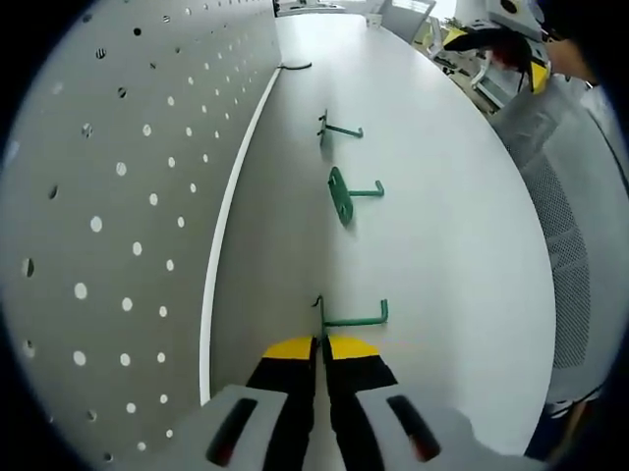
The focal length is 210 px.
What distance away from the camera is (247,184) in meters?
0.170

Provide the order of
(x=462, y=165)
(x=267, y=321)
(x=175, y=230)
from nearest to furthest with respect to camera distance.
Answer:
1. (x=175, y=230)
2. (x=267, y=321)
3. (x=462, y=165)

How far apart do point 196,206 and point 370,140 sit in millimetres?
166

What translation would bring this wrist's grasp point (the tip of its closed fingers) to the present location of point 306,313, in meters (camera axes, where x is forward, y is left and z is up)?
(0.005, 0.005, 0.003)

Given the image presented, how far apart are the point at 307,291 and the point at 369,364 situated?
68 millimetres

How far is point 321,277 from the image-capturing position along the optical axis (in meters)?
0.137

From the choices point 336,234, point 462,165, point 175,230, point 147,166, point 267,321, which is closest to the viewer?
point 147,166

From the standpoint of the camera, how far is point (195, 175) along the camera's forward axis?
0.369 feet

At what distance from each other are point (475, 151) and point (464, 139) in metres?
0.021

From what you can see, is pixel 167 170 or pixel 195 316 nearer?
pixel 167 170

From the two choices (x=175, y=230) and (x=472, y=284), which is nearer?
(x=175, y=230)

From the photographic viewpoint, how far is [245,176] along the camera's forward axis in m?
0.174

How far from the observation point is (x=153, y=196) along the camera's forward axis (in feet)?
0.255

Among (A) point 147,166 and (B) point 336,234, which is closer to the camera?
(A) point 147,166

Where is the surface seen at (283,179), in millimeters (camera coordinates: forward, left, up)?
(170, 29, 52)

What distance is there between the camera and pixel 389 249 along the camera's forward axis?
0.467ft

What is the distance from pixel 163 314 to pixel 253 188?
0.122 m

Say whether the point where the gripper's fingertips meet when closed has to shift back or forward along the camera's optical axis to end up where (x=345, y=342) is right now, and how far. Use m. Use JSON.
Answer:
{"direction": "back", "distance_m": 0.031}

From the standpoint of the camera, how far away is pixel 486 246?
5.42 inches

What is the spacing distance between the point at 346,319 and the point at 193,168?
5.42 inches

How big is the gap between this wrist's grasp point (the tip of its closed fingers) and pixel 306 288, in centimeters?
2.1

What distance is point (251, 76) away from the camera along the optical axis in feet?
0.555

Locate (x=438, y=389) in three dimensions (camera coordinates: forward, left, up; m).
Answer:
(0.100, -0.087, -0.107)

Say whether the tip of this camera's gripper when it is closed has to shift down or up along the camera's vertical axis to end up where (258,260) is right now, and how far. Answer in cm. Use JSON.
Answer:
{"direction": "up", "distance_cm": 3.6}

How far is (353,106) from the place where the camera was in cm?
21.1

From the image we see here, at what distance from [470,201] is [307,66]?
1.109 feet

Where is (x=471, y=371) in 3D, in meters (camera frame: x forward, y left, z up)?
(0.101, -0.118, -0.101)
